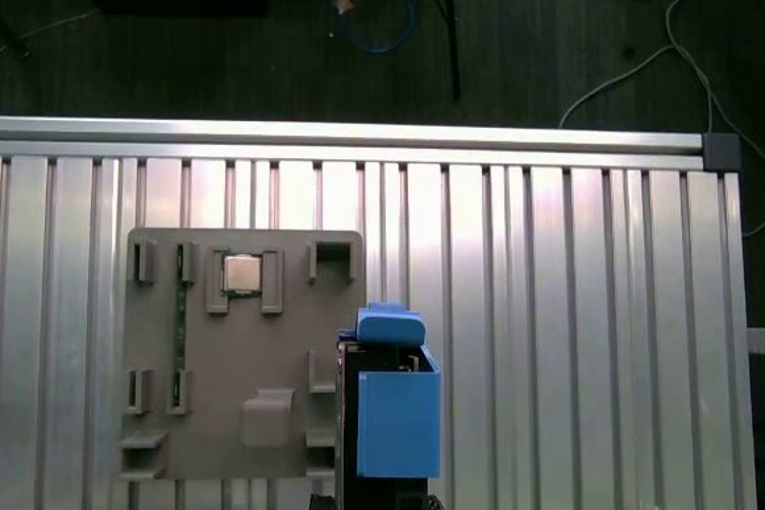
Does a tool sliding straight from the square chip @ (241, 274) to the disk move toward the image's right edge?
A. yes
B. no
A
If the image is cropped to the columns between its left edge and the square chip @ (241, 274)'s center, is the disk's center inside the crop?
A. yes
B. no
B
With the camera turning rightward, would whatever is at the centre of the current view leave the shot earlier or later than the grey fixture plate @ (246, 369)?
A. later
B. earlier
A
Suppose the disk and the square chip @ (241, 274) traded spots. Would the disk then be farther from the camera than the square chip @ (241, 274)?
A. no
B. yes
B
